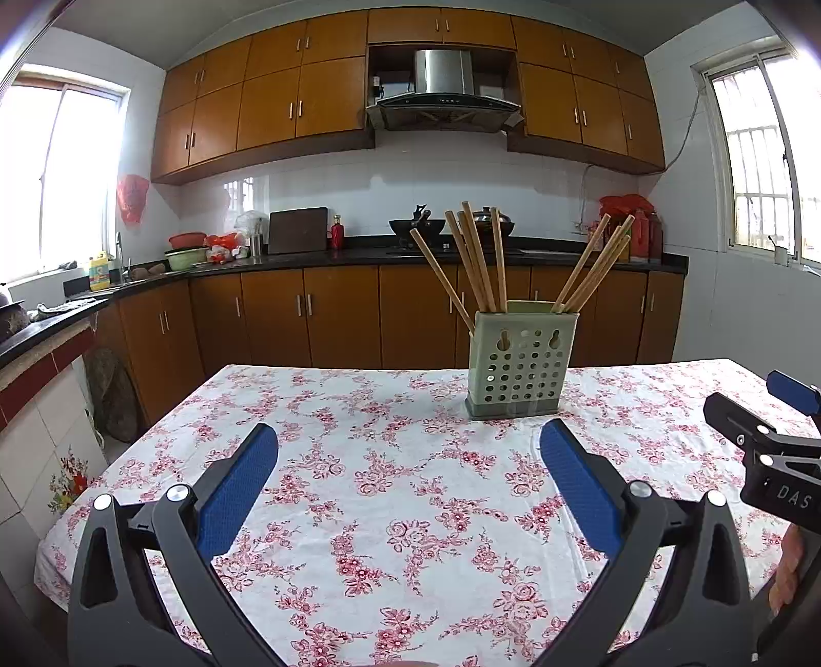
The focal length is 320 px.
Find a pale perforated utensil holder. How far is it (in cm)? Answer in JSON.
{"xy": [520, 348], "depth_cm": 36.2}
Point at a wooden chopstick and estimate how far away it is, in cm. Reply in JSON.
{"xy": [557, 304], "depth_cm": 34.9}
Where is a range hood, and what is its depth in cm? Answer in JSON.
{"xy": [443, 102], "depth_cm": 135.4}
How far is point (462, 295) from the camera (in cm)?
151.9
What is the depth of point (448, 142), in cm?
180.8
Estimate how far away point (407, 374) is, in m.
0.52
